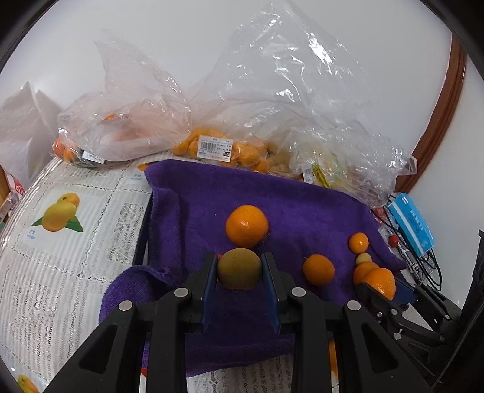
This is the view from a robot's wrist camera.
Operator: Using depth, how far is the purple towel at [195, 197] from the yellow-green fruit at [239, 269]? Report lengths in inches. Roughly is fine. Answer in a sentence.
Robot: Measured in 3D, the distance from the purple towel at [195, 197] to the yellow-green fruit at [239, 269] is 5 inches.
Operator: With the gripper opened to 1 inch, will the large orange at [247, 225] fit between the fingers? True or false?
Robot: false
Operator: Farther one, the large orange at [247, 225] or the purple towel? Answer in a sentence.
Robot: Of the large orange at [247, 225] and the purple towel, the more remote from the camera is the purple towel.
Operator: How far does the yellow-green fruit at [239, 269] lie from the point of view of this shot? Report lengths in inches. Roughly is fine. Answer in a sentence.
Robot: The scene depth at the yellow-green fruit at [239, 269] is 4 inches.
